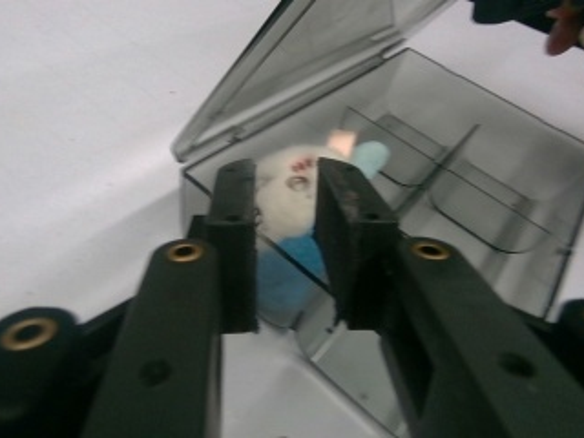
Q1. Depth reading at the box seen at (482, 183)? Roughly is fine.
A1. From the lens, the box seen at (482, 183) is about 250 mm away.

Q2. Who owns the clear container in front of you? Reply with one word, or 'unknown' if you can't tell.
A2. Unknown

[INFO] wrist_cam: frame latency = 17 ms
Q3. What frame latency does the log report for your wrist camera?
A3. The log reports a frame latency of 17 ms.

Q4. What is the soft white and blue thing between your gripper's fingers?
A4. A plush toy

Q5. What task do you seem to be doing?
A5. I seem to be putting a plush toy into a clear box or taking it out.

